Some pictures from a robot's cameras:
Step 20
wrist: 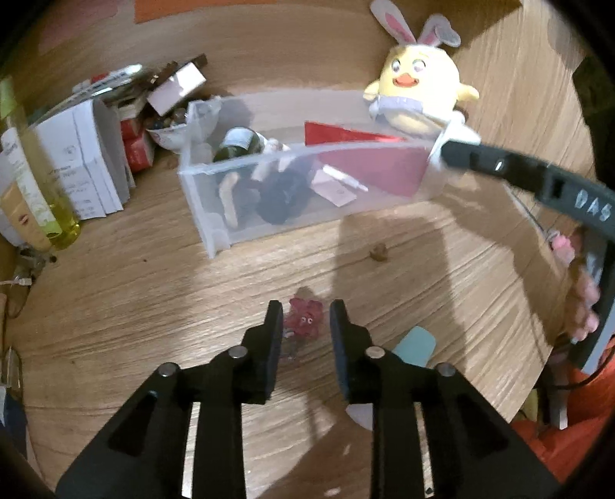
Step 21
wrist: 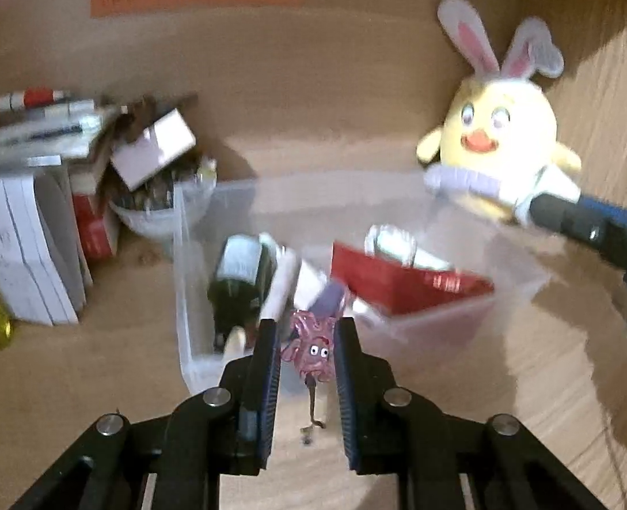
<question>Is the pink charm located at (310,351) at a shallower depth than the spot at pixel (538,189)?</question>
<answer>Yes</answer>
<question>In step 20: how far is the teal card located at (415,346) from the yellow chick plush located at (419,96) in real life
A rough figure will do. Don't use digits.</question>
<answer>Fourteen inches</answer>
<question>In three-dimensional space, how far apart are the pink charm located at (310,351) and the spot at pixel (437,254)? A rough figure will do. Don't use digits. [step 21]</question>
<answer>Ten inches</answer>
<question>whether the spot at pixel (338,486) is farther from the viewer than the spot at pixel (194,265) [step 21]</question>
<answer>No</answer>
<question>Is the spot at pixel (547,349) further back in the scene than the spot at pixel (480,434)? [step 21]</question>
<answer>Yes</answer>
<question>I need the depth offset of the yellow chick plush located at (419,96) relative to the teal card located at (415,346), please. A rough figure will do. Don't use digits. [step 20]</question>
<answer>Six inches</answer>
